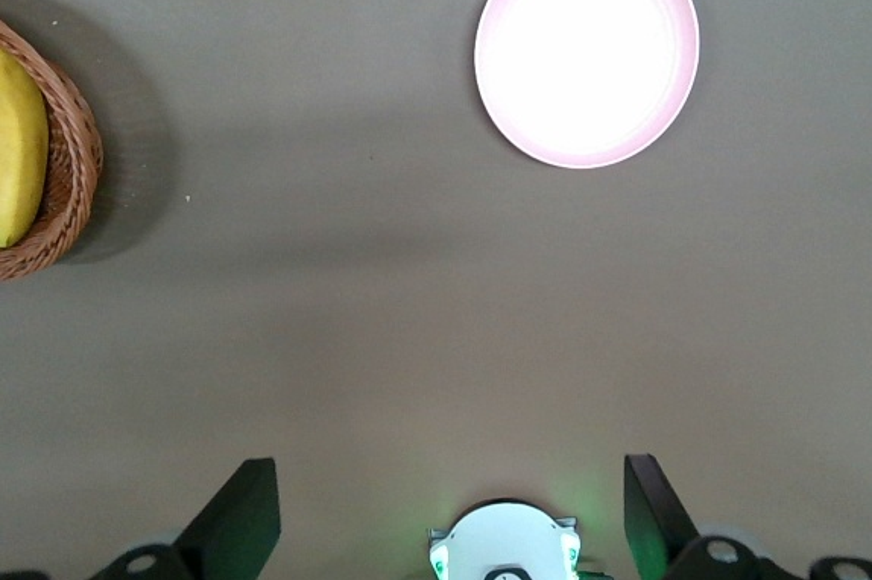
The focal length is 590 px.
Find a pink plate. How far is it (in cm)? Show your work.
Pixel: (588, 28)
Edge pixels: (476, 50), (698, 50)
Size in the image = 698 - 476 = 222 px
True size ≈ 19.5 cm
Distance = focal length · true size / size in the image = 590 · 19.5 / 222 = 51.8 cm
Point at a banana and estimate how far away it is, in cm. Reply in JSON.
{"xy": [22, 100], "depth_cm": 47.5}
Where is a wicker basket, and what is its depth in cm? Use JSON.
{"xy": [76, 157], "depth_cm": 47.8}
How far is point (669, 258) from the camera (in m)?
0.607
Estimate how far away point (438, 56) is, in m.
0.526
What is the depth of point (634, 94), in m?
0.533
